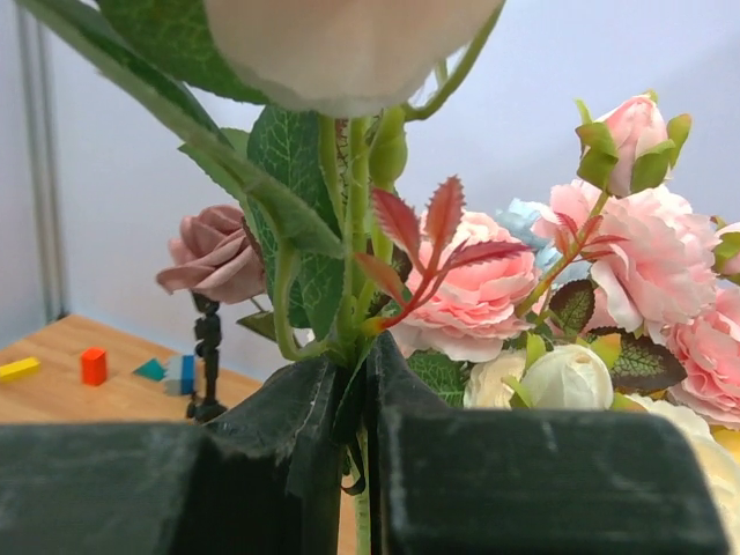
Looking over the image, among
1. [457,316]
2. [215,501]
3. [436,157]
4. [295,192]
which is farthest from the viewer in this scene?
[436,157]

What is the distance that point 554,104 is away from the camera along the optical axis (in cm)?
56.5

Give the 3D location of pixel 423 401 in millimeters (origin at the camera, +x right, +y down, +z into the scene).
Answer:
(9, 21, 85)

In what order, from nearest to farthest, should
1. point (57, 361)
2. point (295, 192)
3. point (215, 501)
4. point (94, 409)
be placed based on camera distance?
1. point (215, 501)
2. point (295, 192)
3. point (94, 409)
4. point (57, 361)

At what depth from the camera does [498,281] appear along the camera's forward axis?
201 mm

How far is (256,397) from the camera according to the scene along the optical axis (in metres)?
0.091

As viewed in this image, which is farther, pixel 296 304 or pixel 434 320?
pixel 434 320

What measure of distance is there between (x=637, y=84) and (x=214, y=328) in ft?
1.819

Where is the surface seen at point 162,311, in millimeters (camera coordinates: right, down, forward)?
(-357, 59, 859)

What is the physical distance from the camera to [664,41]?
51.1 cm

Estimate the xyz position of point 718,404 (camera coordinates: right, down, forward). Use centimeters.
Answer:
(15.0, 5.4, 20.9)

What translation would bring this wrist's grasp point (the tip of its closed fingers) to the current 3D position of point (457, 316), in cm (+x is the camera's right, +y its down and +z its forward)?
(3.8, -0.2, 4.6)

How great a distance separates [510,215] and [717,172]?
29.2cm

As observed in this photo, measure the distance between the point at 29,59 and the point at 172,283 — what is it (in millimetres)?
769

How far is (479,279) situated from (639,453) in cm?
16.9

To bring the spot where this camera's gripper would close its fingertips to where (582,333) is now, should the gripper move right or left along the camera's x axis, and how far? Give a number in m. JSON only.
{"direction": "right", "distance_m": 0.092}

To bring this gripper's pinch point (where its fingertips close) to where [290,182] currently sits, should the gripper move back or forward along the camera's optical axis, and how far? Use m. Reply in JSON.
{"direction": "back", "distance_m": 0.048}

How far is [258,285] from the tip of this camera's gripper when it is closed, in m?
0.071

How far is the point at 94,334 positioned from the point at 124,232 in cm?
19.3

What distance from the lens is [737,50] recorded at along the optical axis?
19.42 inches

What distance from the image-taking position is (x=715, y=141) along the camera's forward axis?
525 millimetres

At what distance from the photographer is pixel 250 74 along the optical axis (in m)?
0.070

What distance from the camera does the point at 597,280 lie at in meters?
0.182

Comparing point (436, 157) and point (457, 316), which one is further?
point (436, 157)

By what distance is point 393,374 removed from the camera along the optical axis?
0.101 m

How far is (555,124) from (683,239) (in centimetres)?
43.7

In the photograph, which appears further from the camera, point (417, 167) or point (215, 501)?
point (417, 167)
